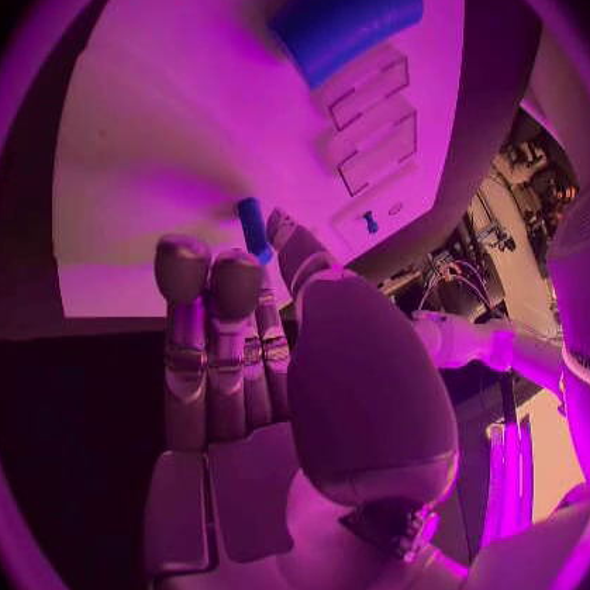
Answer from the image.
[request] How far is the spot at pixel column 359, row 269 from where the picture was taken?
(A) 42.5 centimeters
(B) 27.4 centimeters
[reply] (A)
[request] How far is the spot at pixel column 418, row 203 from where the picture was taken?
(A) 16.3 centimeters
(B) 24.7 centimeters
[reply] (B)
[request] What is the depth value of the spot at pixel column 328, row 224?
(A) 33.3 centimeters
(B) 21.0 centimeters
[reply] (B)
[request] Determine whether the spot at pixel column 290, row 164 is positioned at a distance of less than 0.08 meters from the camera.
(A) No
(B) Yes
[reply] (A)
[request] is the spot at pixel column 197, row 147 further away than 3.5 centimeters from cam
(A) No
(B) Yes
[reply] (B)
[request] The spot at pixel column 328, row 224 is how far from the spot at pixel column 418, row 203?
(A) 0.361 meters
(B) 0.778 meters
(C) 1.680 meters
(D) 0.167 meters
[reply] (D)
